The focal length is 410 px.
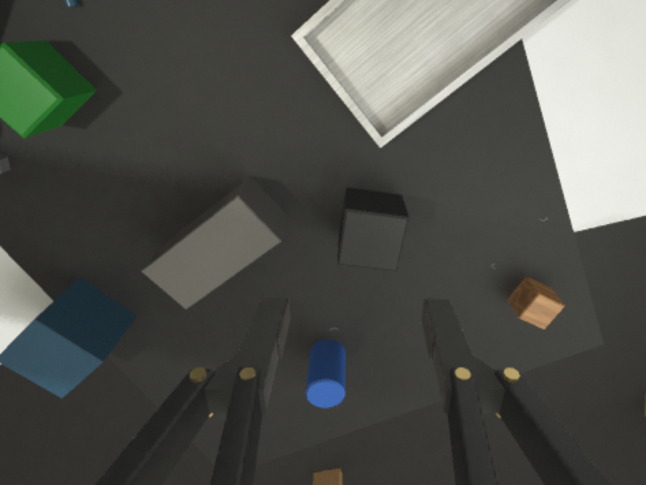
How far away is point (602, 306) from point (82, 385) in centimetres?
166.0

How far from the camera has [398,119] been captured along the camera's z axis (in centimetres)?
21.6

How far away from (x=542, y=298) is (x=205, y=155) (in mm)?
221

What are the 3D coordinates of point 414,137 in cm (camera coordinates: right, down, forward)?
(5.2, -6.0, 22.3)

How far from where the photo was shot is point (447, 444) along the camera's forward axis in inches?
58.96

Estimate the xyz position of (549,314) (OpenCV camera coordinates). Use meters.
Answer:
(0.145, 0.046, 0.251)

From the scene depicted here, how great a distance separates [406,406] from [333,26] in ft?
0.904

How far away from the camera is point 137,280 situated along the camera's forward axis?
0.280 meters

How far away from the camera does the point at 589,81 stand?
20.3 cm

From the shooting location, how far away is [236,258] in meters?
0.230

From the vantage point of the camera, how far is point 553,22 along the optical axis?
0.191 m

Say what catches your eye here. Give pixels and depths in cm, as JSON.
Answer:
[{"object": "cylinder", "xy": [327, 373], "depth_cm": 26.7}, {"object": "tray", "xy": [434, 8], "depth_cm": 18.9}, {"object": "block", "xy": [536, 302], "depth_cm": 24.7}, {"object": "cube", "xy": [30, 86], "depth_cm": 19.4}]

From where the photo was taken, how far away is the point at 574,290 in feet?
0.871

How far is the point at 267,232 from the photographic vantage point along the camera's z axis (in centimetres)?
22.1
